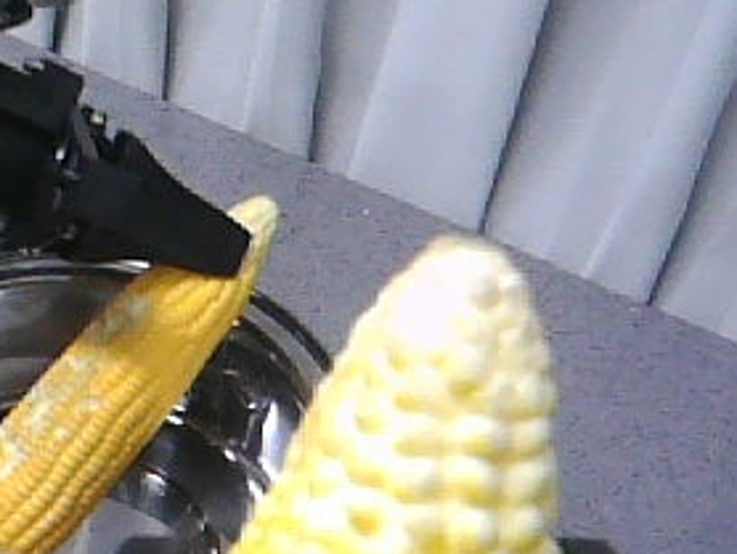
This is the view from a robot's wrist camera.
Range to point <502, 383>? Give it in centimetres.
roughly 10.8 centimetres
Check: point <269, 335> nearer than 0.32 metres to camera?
no
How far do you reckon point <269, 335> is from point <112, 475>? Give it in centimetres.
roughly 10.0 centimetres
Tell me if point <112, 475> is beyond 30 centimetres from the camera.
yes
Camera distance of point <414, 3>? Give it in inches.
roughly 32.3 inches
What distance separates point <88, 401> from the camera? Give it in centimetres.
roughly 53.3 centimetres
